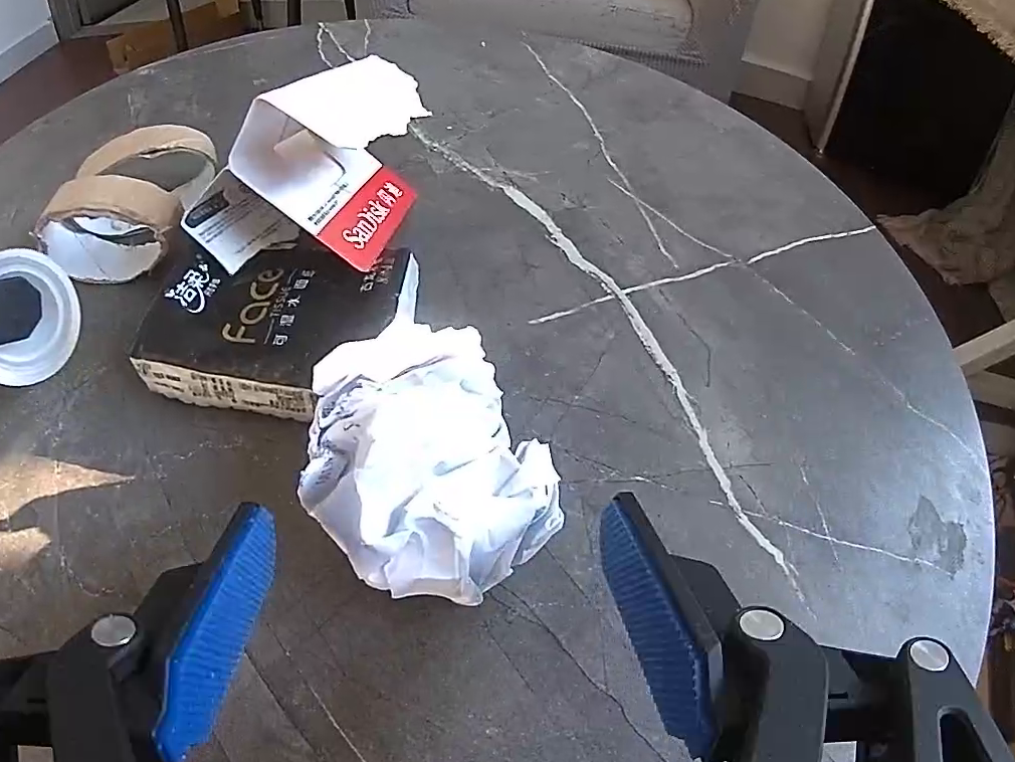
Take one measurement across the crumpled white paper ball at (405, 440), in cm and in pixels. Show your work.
True size ≈ 6.1 cm
Edge pixels: (329, 352), (516, 567)
Size in pixels = √((516 − 329)² + (567 − 352)²) = 285 px
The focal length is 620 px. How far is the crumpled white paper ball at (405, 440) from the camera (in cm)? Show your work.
Distance = focal length × true size ÷ size in pixels = 620 × 6.1 ÷ 285 = 13.3 cm
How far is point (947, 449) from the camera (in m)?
0.148
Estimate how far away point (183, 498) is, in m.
0.147
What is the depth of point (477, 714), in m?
0.113
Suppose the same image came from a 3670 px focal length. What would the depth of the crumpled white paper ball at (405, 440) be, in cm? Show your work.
Distance = focal length × true size ÷ size in pixels = 3670 × 6.1 ÷ 285 = 78.6 cm
